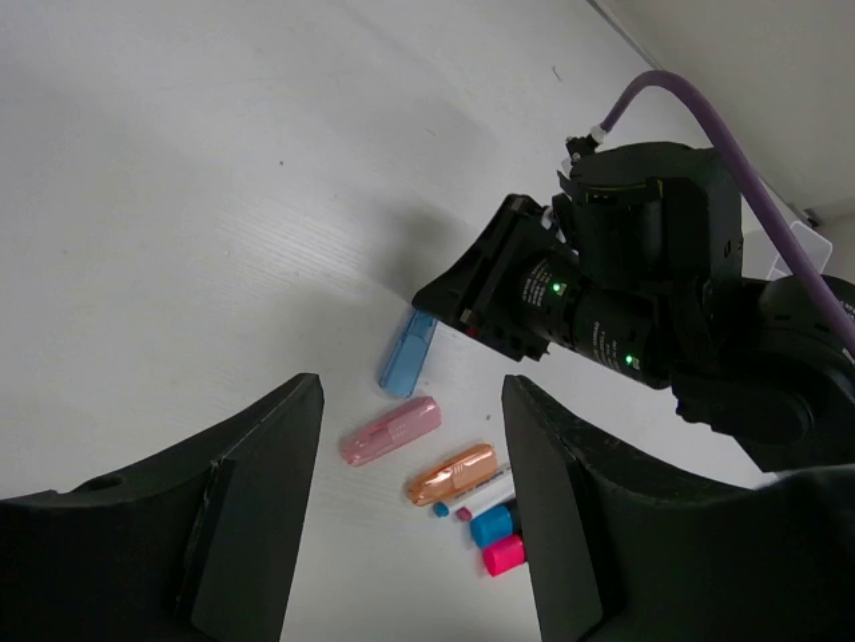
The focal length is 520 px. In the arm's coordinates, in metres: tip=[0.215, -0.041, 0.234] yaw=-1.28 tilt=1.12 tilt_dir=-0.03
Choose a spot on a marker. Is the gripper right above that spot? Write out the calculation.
Marker: pixel (478, 495)
Going straight down, the gripper lands at: (234, 394)
Offset right in the picture: about 0.199 m
Offset up in the picture: about -0.084 m
Picture right, in the arm's axes = (cos(yaw), sin(yaw)) = (cos(-1.28), sin(-1.28)) = (0.287, -0.958)
Picture up, in the arm's axes = (-sin(yaw), cos(yaw)) = (0.958, 0.287)
Move = offset right * picture right + offset up * picture up = 0.199 * (0.287, -0.958) + (-0.084) * (0.958, 0.287) = (-0.023, -0.215) m
New position = tip + move = (0.215, -0.041) + (-0.023, -0.215) = (0.192, -0.256) m
Distance to move = sqrt((-0.023)^2 + (-0.215)^2) = 0.216 m
Lined up (within 0.02 m)? 0.216 >= 0.02, so no
